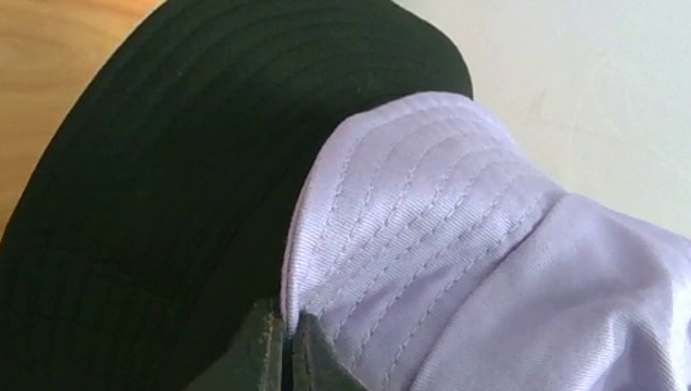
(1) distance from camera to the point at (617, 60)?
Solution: 0.774m
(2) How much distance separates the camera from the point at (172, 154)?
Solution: 0.165m
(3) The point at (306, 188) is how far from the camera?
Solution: 0.149m
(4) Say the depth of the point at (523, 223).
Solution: 0.180m
